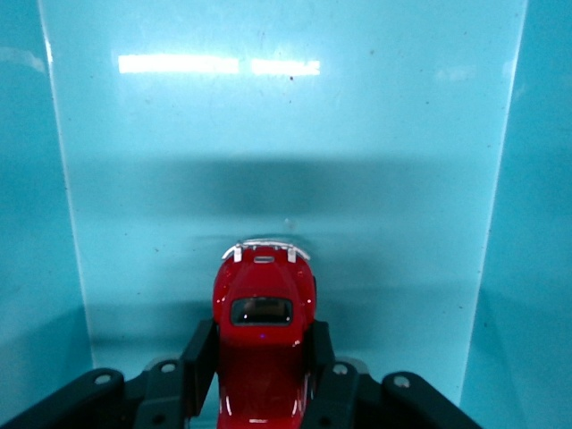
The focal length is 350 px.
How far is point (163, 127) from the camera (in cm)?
16.2
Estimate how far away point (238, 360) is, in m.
0.14
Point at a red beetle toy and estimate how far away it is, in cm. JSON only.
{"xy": [263, 299], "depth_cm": 14.0}
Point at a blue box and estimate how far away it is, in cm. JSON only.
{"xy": [286, 134], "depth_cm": 16.8}
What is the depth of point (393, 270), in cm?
19.1
